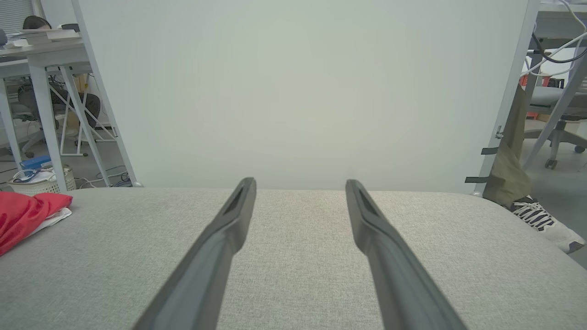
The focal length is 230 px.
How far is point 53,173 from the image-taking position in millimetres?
1276

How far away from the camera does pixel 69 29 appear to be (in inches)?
28.58

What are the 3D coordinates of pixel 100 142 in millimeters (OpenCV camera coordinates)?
(-2175, -247, 2498)

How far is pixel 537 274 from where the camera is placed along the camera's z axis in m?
0.27

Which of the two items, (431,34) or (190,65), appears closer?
(431,34)

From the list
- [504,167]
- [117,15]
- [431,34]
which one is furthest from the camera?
[504,167]

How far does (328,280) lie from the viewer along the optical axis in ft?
0.89

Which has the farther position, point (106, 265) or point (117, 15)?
point (117, 15)

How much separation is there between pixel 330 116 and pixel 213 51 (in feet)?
1.24

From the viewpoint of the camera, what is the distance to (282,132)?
0.69 meters

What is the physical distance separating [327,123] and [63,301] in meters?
0.62

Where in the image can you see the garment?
[23,215]

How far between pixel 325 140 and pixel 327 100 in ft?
0.38

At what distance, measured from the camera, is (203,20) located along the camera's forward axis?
23.20 inches

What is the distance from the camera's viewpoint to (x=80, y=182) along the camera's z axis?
1475 millimetres

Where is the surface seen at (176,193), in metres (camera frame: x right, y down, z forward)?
(-0.263, 0.066, 0.510)

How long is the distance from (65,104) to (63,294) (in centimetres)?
263.7

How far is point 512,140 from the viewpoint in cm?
81.4

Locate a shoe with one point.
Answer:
[545,224]
